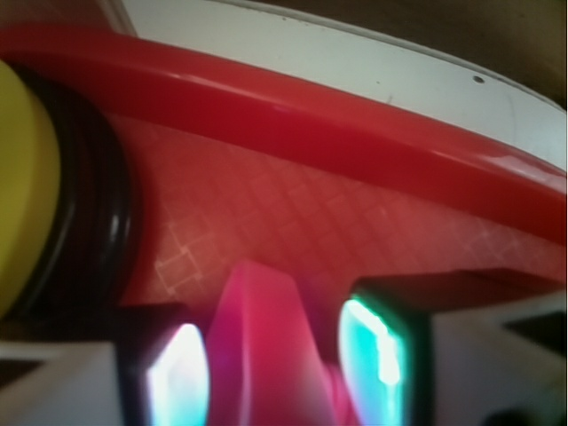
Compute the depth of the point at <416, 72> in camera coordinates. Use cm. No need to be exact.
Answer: Close to 11 centimetres.
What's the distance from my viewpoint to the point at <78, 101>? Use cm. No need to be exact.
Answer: It's 8 centimetres away.
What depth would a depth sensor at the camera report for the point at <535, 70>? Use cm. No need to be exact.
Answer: Depth: 11 centimetres.
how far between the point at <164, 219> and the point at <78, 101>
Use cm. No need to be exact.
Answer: Roughly 4 centimetres.
